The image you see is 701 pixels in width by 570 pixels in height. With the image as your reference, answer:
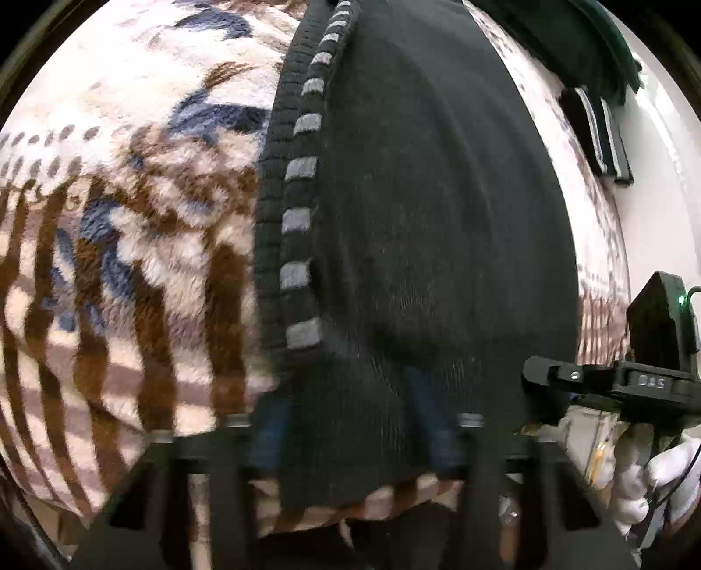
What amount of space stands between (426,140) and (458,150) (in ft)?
0.08

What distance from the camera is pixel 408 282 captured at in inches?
4.29

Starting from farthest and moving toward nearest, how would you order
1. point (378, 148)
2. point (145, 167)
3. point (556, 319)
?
point (556, 319), point (378, 148), point (145, 167)

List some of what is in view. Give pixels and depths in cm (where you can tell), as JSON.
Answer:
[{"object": "dark green blanket", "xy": [569, 48]}, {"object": "fleece blanket", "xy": [131, 228], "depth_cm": 7.2}, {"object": "black knit garment", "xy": [438, 211], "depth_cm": 11.9}]

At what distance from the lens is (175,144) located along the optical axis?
0.258 ft

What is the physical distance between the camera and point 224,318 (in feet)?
0.29

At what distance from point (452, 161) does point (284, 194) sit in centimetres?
9.5

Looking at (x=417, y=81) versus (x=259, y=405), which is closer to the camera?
(x=259, y=405)

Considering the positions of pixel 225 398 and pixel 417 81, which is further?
pixel 417 81

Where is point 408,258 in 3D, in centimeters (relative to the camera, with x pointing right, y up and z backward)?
(2.3, 1.6, -11.0)

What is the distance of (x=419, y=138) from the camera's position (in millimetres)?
120

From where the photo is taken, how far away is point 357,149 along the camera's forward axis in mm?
108

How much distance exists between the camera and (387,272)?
4.18 inches

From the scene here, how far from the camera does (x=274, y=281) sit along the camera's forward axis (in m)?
0.09

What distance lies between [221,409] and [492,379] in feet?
0.43

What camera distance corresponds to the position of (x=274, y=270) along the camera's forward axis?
89 mm

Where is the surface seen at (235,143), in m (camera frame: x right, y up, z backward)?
(-0.048, 0.063, -0.089)

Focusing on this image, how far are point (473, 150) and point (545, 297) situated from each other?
11.4 centimetres
